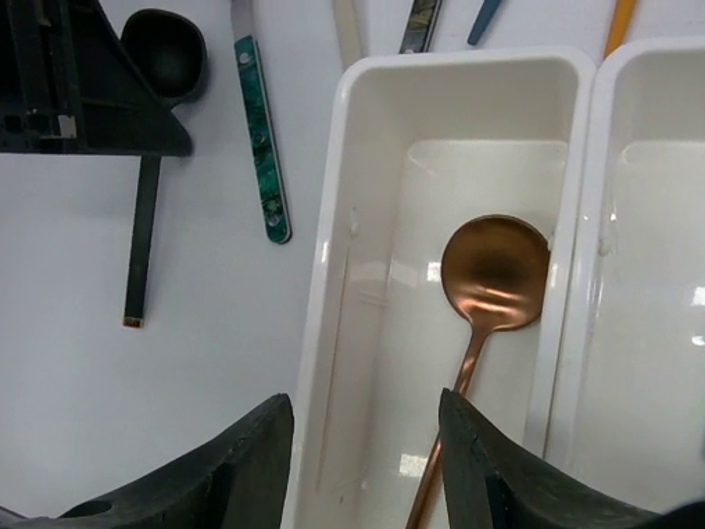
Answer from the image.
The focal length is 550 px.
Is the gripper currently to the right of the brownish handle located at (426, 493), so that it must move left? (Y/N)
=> N
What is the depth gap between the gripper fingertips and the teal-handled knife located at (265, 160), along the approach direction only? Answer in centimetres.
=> 18.0 centimeters
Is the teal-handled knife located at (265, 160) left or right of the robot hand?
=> left
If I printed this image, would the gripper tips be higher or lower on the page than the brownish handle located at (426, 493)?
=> higher
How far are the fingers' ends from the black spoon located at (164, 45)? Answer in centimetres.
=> 27.1 centimeters
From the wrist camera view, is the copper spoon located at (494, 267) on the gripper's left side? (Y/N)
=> N
